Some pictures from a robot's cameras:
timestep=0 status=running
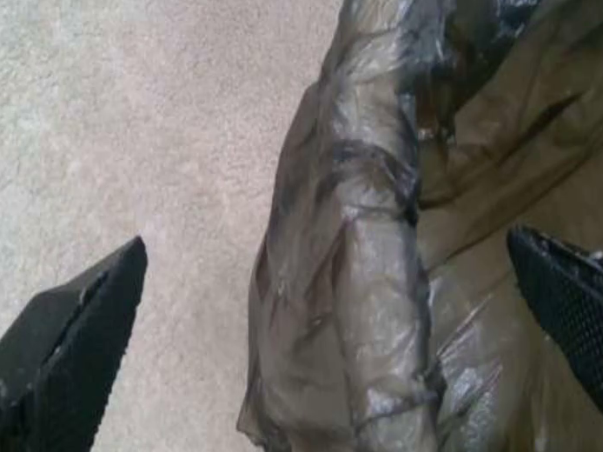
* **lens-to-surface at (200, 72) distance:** 36.3 centimetres
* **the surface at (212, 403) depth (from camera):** 30.8 centimetres
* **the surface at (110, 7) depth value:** 35.4 centimetres
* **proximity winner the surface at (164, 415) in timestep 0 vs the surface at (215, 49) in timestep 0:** the surface at (164, 415) in timestep 0
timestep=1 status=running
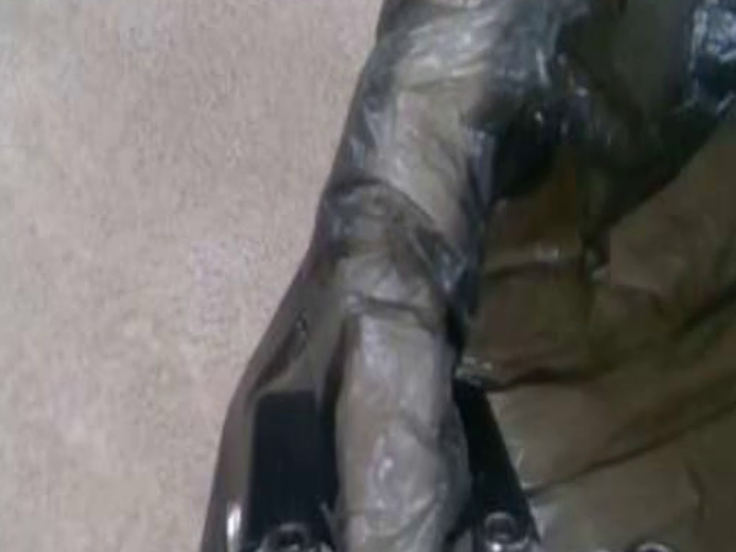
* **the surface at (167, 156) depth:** 39.5 centimetres
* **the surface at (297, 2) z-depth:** 45.9 centimetres
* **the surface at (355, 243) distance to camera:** 12.6 centimetres
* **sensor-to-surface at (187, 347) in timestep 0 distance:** 31.1 centimetres
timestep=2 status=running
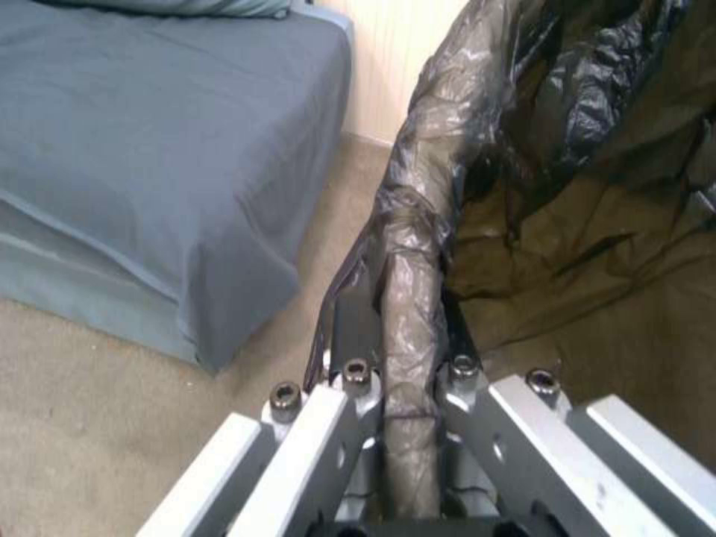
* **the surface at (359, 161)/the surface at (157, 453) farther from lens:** the surface at (359, 161)
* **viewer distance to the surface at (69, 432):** 58.0 centimetres
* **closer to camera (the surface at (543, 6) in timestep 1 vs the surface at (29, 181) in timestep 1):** the surface at (543, 6) in timestep 1
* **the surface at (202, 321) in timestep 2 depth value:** 45.9 centimetres
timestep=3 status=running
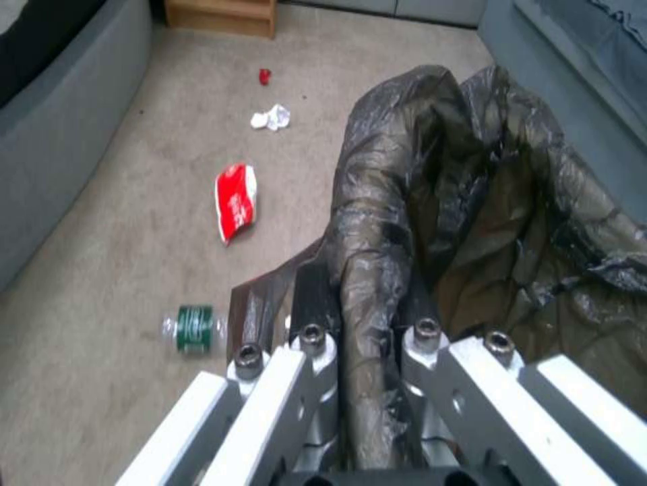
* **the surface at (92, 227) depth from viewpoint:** 70.4 centimetres
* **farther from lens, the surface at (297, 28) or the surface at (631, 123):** the surface at (297, 28)
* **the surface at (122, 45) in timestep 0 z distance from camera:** 35.0 centimetres
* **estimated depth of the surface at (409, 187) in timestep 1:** 12.9 centimetres
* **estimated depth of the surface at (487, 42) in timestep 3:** 142.7 centimetres
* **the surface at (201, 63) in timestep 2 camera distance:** 68.9 centimetres
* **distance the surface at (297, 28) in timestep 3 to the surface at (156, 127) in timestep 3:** 69.5 centimetres
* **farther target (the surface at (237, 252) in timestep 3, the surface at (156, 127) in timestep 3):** the surface at (156, 127) in timestep 3
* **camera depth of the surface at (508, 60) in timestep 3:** 129.0 centimetres
